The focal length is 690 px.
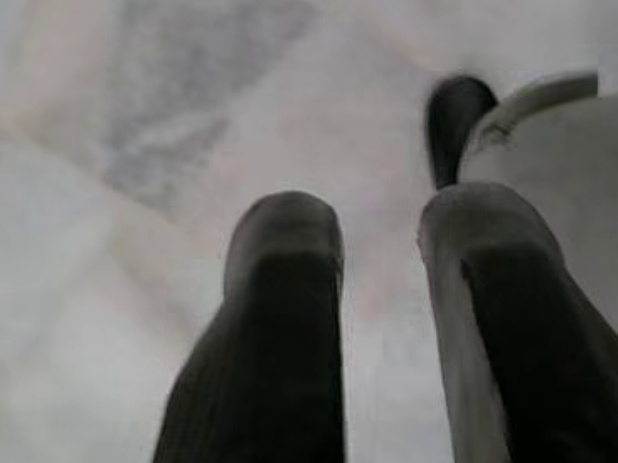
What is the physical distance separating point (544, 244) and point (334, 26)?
1.804 feet

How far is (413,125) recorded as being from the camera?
23.77 inches

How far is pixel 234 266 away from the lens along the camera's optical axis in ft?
0.274

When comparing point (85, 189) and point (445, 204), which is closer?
point (445, 204)

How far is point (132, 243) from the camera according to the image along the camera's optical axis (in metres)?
0.674

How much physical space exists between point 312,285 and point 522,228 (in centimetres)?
2.6

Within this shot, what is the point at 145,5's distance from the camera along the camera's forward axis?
2.025ft

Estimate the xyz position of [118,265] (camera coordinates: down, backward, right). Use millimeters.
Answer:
(32, -682, -186)

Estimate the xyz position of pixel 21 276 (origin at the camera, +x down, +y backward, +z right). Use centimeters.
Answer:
(4.5, -70.6, -29.0)

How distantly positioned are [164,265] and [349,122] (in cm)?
22.8

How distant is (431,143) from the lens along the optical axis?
1.949 feet

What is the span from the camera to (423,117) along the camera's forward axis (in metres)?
0.601

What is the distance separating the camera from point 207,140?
63.8cm

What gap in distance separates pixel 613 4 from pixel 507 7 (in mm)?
88

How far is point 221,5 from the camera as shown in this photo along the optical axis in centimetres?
60.6

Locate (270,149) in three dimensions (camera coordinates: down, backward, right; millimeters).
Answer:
(-76, -630, -35)

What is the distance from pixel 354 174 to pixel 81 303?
306 mm

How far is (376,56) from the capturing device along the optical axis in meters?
0.595

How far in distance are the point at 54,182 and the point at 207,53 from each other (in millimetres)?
201
